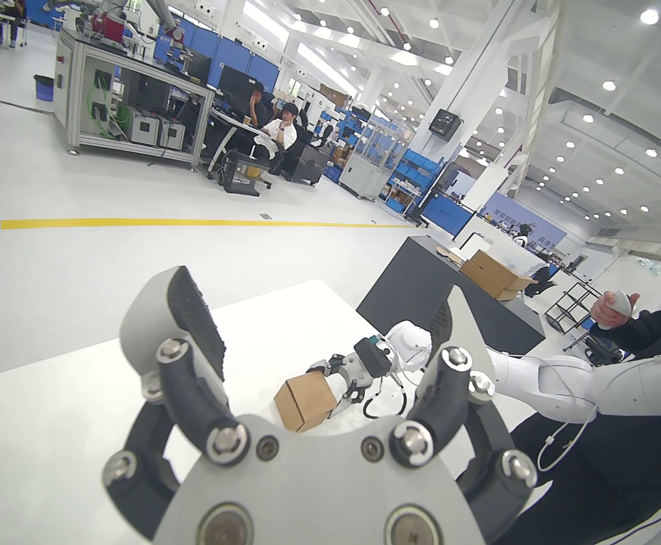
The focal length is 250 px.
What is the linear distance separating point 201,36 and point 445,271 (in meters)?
6.271

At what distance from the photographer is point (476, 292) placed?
1.111m

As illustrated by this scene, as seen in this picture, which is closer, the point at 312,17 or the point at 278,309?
the point at 278,309

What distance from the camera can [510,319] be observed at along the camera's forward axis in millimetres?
1049

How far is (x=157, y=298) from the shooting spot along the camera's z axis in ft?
0.268

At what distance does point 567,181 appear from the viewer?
639.4 cm

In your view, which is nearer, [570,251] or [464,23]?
[464,23]

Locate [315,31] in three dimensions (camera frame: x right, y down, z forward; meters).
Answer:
(-0.176, -6.260, 5.976)

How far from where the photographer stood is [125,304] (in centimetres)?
122.7

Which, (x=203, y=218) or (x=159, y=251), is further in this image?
(x=203, y=218)

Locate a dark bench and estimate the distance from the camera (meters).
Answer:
(406, 287), 1.292 meters

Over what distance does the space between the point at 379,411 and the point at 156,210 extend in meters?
2.199

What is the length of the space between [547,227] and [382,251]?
5553 mm

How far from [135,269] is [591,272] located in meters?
8.696

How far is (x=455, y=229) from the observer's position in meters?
5.945

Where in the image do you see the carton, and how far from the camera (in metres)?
(304, 401), 0.439 metres

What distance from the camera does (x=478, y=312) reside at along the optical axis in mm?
1120

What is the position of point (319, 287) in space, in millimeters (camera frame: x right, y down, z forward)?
(-11, 45, 927)

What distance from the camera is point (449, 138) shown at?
5.572 meters
